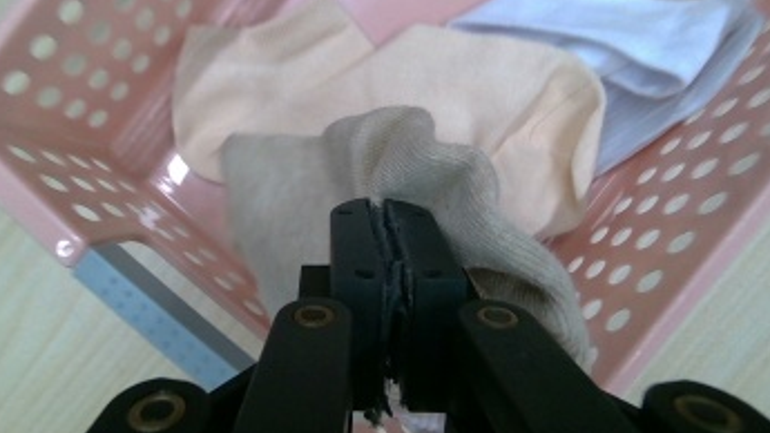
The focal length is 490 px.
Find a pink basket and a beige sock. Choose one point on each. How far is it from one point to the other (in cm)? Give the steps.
Pink basket: pixel (59, 135), depth ~ 19.2 cm
Beige sock: pixel (509, 92), depth ~ 19.2 cm
Gap across the image ~ 18.0 cm
Depth gap = 19.2 - 19.2 = 0.0 cm
Straight-line distance = sqrt(gap across the image**2 + depth gap**2) = sqrt(18.0**2 + 0.0**2) = 18.0 cm
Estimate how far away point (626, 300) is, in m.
0.150
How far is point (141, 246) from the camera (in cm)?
18.5
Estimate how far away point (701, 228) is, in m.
0.142
